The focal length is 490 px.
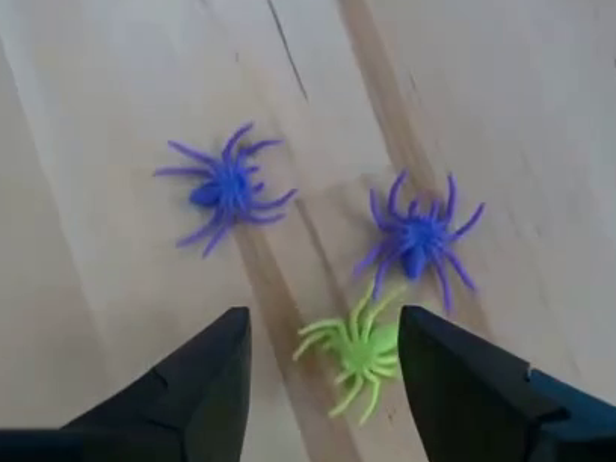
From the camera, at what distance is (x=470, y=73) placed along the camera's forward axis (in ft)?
0.402

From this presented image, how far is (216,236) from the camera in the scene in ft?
0.411

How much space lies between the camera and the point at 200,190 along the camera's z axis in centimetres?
12.4

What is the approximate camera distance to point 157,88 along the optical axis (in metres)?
0.126

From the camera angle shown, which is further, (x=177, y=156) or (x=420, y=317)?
(x=177, y=156)

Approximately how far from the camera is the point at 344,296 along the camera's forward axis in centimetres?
12.4

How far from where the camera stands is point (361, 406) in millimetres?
123

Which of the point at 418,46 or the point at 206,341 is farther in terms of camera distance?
the point at 418,46

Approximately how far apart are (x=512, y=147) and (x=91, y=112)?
107 millimetres

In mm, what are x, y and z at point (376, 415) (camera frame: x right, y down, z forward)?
(17, 47, 123)

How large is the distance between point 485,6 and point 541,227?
0.182ft

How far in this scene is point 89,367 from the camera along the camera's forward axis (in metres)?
0.127

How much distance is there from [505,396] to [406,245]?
0.186ft

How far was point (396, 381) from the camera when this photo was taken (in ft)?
0.404

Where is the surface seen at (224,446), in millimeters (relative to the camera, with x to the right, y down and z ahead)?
(-13, 34, 76)

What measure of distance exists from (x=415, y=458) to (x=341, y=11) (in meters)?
0.114
